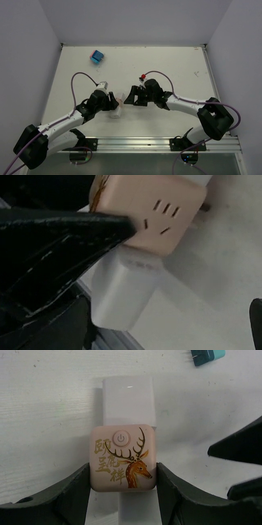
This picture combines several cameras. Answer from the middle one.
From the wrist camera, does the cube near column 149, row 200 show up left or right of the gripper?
left

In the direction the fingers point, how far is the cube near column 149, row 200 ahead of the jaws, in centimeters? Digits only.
6.2

